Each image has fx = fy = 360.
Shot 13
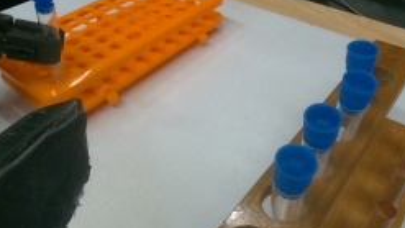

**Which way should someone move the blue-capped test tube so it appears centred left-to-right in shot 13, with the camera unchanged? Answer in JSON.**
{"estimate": "left"}

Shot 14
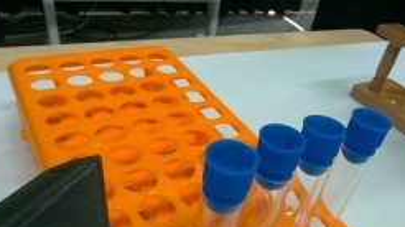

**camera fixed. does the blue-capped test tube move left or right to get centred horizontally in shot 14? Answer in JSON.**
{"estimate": "left"}

